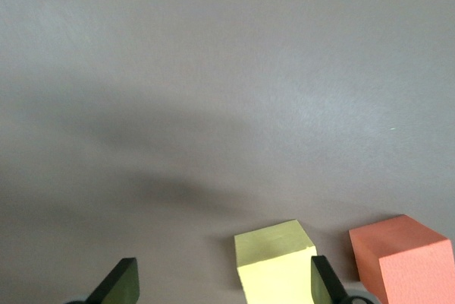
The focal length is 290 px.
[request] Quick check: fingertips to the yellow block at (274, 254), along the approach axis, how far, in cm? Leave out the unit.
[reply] 7.3
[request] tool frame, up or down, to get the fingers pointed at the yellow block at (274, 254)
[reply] down
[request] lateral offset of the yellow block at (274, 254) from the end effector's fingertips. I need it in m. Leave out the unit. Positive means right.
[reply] 0.036
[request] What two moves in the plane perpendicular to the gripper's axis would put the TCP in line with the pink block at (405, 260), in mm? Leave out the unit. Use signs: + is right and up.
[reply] (144, -37)
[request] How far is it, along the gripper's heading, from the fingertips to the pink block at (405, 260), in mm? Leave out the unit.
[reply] 71
